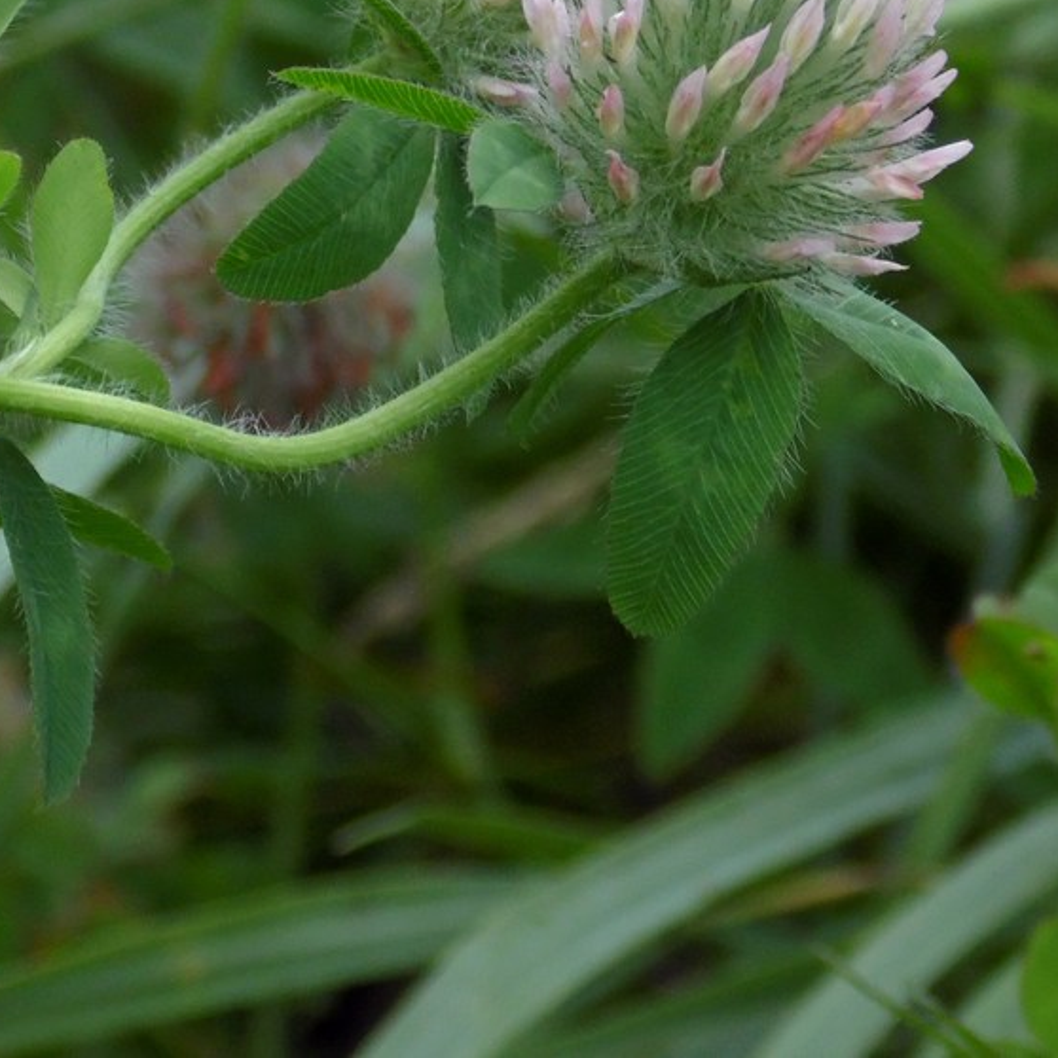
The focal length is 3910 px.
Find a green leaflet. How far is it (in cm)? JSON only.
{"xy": [50, 619], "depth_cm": 16.0}
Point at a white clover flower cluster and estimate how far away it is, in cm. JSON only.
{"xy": [674, 12], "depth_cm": 15.3}
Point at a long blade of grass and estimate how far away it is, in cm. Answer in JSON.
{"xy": [169, 971], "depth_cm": 24.0}
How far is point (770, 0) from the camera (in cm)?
15.3
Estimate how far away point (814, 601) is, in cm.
27.8
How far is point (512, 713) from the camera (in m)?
0.307
